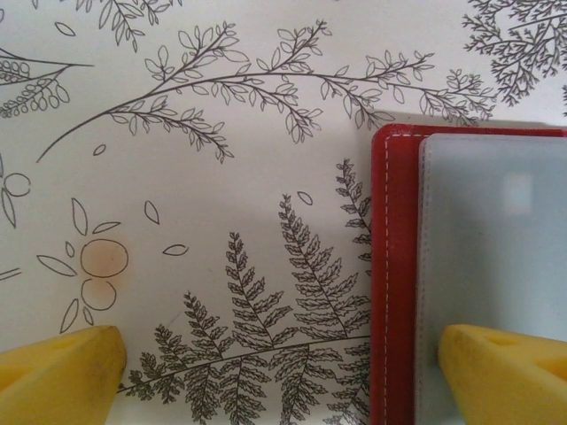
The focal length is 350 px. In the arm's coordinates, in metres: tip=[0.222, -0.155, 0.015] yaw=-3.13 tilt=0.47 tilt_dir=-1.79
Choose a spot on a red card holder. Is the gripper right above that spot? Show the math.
Red card holder: at (396, 142)
Where the gripper would land: (291, 333)
Error right in the picture ≈ 0.029 m
Error up in the picture ≈ 0.054 m
Picture right, in the arm's axes = (cos(yaw), sin(yaw)) = (cos(-3.13), sin(-3.13)) = (-1.000, -0.012)
Picture up, in the arm's axes = (-sin(yaw), cos(yaw)) = (0.012, -1.000)
Move = error right × picture right + error up × picture up = 0.029 × (-1.000, -0.012) + 0.054 × (0.012, -1.000) = (-0.028, -0.054) m
Goal = tip + move = (0.222, -0.155) + (-0.028, -0.054) = (0.194, -0.209) m
Length of the move = √((-0.028)² + (-0.054)²) = 0.061 m
Lined up (within 0.02 m)? 0.061 ≥ 0.02, so no
